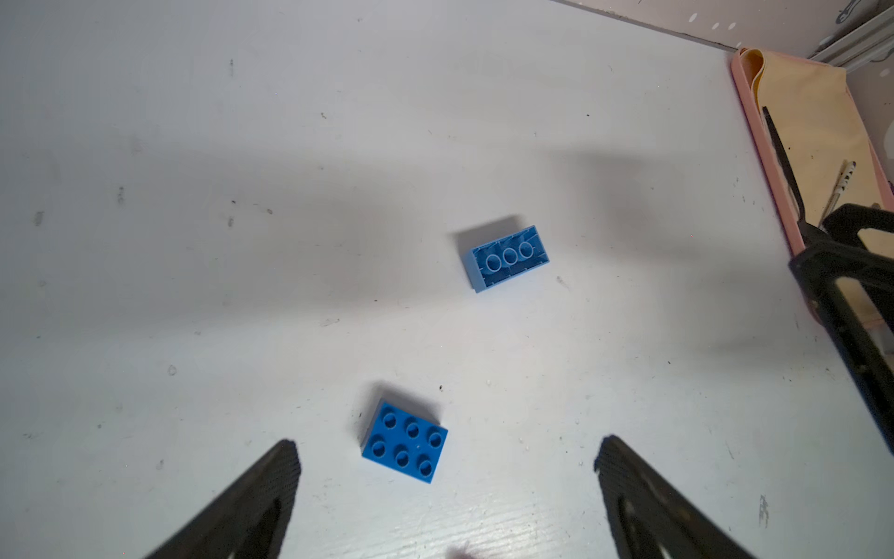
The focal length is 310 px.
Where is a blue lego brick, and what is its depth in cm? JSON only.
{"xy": [498, 261], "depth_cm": 24.4}
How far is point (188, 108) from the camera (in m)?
0.22
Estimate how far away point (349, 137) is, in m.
0.25
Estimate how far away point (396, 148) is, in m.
0.26
